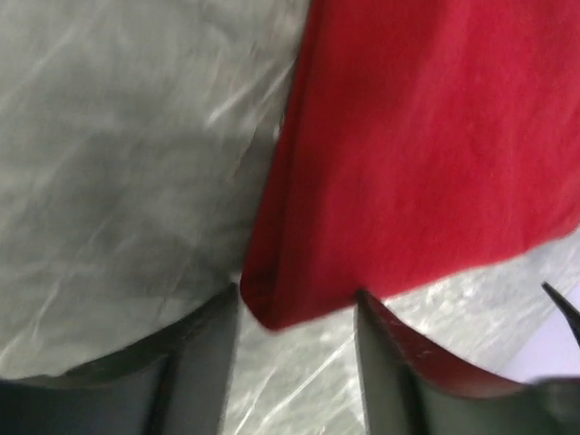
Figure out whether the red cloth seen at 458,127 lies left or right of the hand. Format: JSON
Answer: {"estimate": "right"}
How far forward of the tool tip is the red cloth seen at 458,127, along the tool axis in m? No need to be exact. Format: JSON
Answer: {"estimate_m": 0.05}
